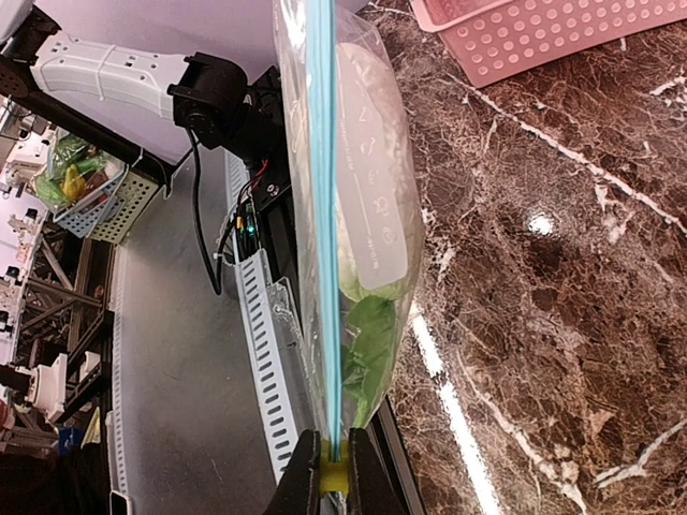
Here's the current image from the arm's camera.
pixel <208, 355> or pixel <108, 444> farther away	Pixel <108, 444>
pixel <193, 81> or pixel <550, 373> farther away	Pixel <193, 81>
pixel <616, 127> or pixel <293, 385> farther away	Pixel <293, 385>
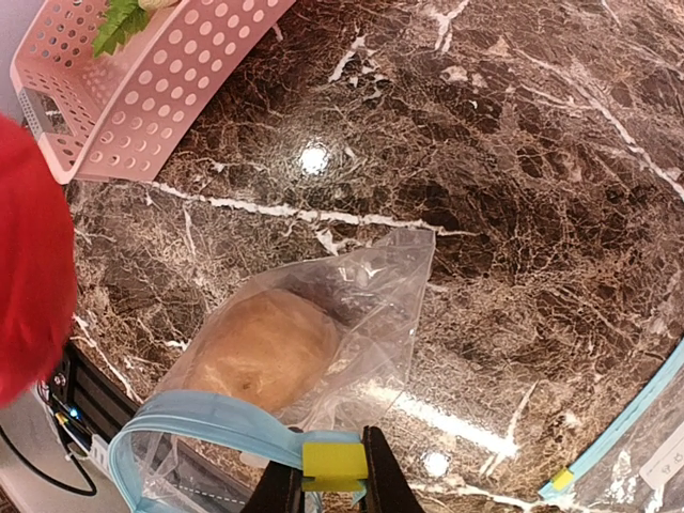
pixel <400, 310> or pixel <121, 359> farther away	Pixel <121, 359>
